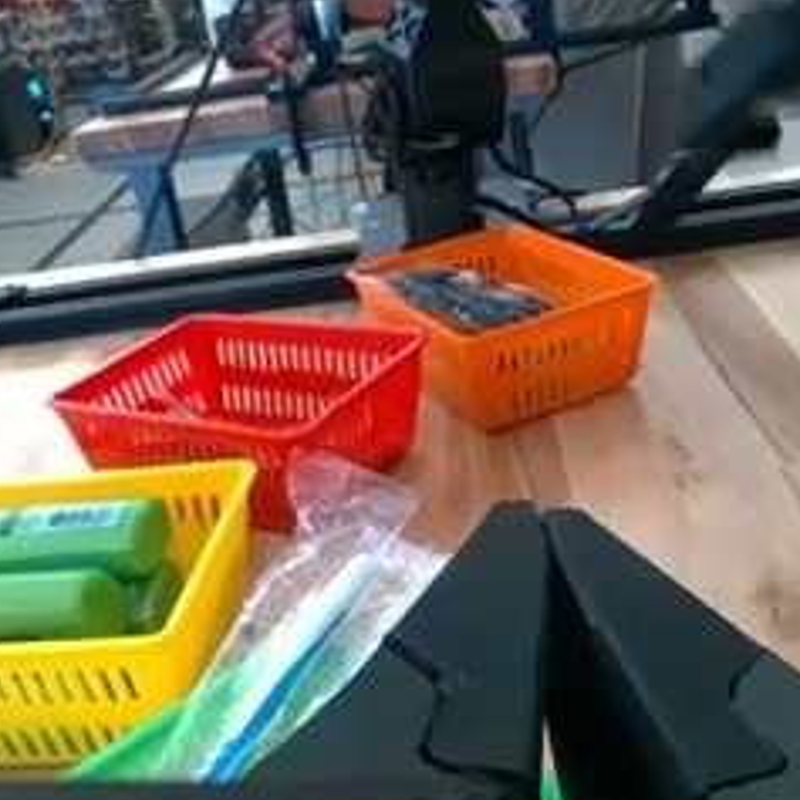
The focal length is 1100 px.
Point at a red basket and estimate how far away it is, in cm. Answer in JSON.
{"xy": [234, 389], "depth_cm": 58.2}
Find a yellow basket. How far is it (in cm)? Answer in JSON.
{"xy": [8, 703], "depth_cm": 34.3}
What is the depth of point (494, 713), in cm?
6.5
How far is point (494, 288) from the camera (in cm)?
58.3
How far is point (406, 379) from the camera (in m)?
0.509
